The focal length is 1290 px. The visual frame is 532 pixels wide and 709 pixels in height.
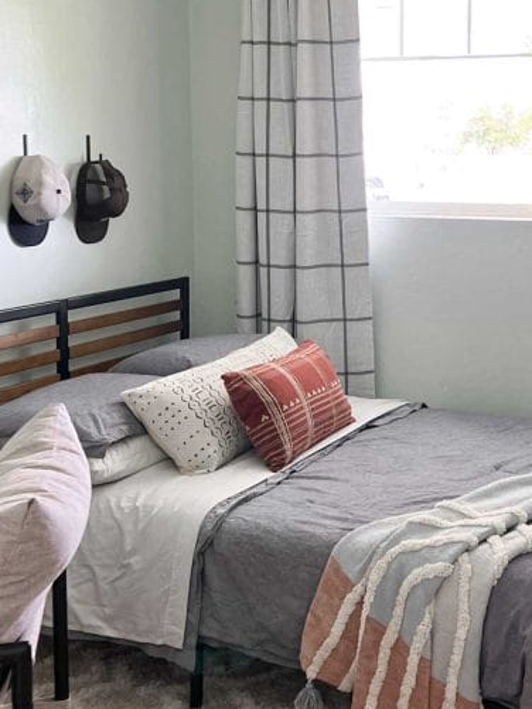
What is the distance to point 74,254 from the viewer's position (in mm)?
4598

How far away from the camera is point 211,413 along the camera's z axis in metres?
3.80

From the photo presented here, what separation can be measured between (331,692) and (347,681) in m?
0.31

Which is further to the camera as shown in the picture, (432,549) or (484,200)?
(484,200)

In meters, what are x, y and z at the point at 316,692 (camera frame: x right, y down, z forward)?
(0.12, 0.83, 3.15)

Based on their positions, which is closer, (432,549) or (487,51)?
(432,549)

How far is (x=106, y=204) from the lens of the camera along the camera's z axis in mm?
4588

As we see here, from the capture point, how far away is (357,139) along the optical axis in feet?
15.8

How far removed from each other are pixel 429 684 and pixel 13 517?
53.9 inches

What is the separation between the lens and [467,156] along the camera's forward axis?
16.0 ft

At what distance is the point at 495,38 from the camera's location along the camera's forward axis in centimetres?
476

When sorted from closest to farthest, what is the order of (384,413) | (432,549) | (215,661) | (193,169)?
(432,549) → (215,661) → (384,413) → (193,169)

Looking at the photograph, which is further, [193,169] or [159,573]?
[193,169]

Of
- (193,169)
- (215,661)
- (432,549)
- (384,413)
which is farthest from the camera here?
(193,169)

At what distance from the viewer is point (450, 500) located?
3.40m

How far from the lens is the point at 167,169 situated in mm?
5128

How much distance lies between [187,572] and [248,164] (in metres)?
2.10

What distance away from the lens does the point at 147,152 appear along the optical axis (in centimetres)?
500

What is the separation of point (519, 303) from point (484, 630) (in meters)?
2.07

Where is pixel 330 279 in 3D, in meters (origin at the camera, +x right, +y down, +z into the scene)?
(0.25, -0.28, 4.91)

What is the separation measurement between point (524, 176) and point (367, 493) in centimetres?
176

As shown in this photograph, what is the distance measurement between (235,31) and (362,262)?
1.07 meters

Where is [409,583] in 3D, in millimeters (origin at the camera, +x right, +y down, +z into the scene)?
(335, 535, 2984)
